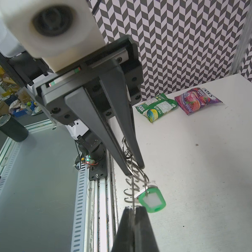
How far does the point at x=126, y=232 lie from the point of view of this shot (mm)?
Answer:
68
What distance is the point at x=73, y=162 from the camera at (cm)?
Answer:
57.9
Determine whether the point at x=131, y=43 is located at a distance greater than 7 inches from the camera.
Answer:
No.
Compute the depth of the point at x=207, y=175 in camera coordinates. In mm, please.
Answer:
432
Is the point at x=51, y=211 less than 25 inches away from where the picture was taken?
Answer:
Yes.
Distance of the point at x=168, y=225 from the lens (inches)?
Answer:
14.6
